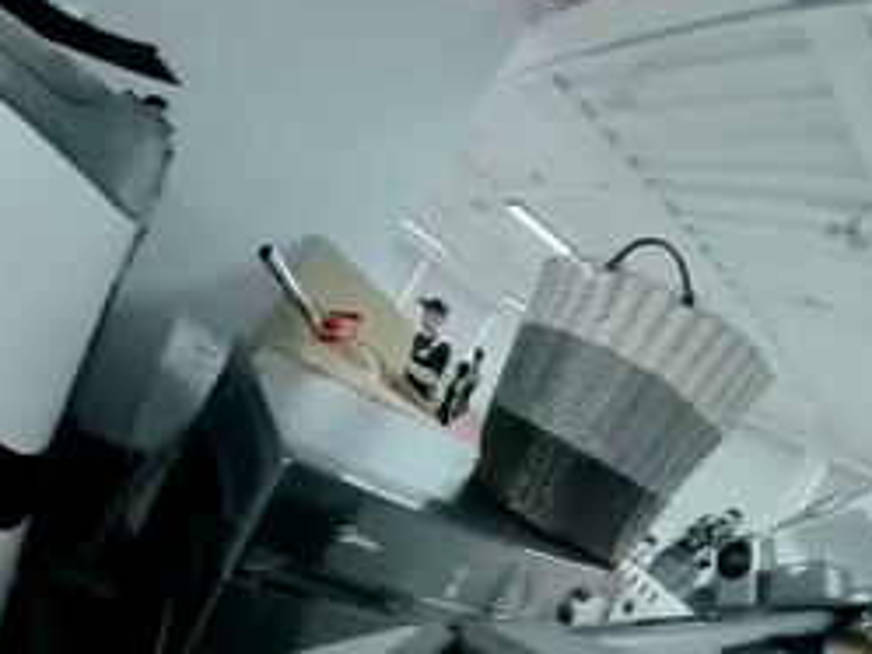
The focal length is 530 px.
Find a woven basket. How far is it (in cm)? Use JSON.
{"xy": [625, 382], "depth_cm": 75.1}
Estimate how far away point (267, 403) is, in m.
0.575
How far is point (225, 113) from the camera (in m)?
1.461
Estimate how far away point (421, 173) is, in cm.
191.1
